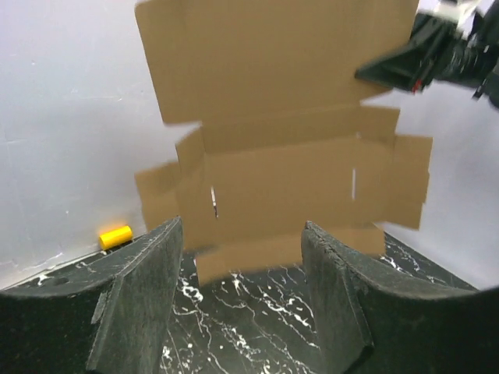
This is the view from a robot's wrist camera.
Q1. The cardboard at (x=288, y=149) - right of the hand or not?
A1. Yes

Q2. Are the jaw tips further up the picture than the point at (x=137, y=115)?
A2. No.

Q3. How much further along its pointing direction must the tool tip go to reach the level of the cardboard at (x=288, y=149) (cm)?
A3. Looks like 27.3 cm.

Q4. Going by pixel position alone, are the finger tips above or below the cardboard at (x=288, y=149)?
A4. In the camera image, the finger tips are below the cardboard at (x=288, y=149).

